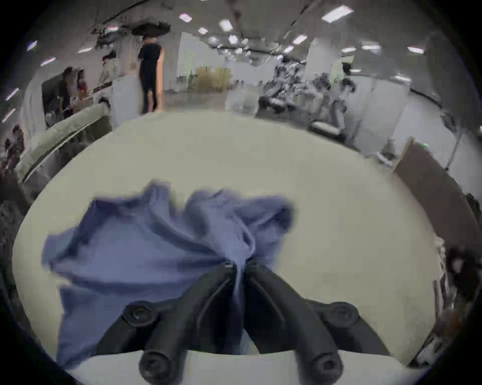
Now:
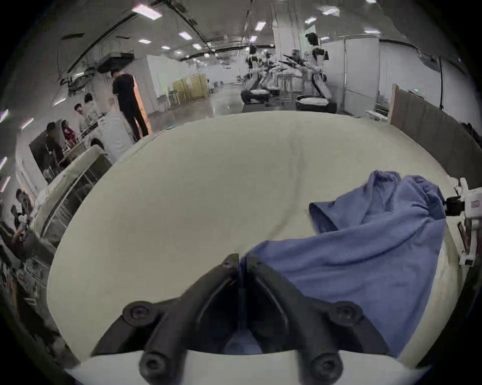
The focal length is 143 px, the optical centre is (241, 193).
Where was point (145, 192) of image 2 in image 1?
[138, 172]
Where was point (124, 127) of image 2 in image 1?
[137, 96]
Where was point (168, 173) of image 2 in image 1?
[169, 158]
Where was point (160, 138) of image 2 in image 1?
[166, 117]
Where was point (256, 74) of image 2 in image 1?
[279, 84]
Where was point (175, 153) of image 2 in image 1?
[181, 137]
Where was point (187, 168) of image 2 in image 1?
[191, 159]
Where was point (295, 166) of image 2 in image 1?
[307, 193]
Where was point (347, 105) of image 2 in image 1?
[357, 141]
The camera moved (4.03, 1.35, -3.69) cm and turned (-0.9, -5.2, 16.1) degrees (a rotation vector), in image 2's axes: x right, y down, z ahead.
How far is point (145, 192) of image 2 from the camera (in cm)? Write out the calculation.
Same point in image 1: (138, 172)
Lens distortion: too large to triangulate
Estimated depth ≈ 33.3 cm
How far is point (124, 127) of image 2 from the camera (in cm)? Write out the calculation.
Same point in image 1: (137, 96)
Lens distortion: too large to triangulate
Estimated depth ≈ 176.1 cm
